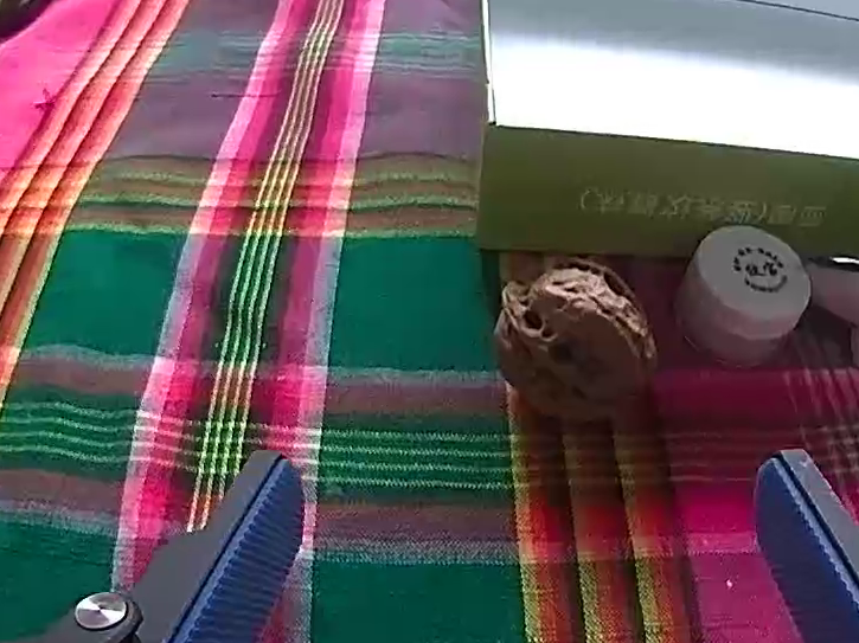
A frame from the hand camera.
Is the gripper opening of 0.46 inches too narrow to fit around the small white jar? Yes or no?
=> yes
In which horizontal direction must the small white jar be translated to be centred in the frame?
=> left
